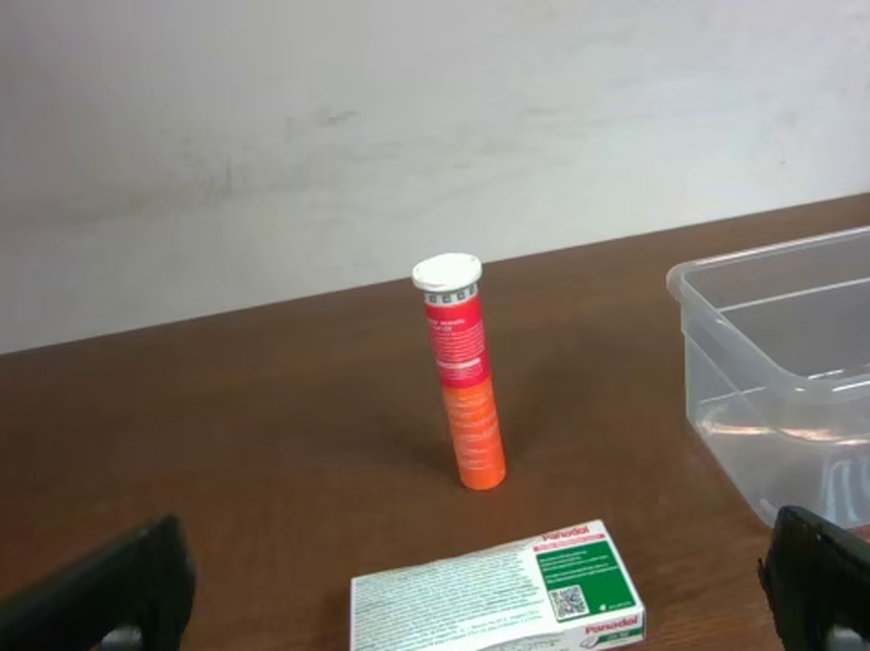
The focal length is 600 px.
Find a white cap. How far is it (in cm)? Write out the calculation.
Location: (448, 272)
Opposite edges: (414, 278), (481, 267)
Size in pixels = √((481 - 414)² + (278 - 267)²) = 68 px
Actual size ≈ 3.3 cm
Distance = focal length × actual size / size in pixels = 600 × 3.3 / 68 = 29.1 cm
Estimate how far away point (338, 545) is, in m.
0.328
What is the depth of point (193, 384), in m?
0.505
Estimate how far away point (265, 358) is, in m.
0.526
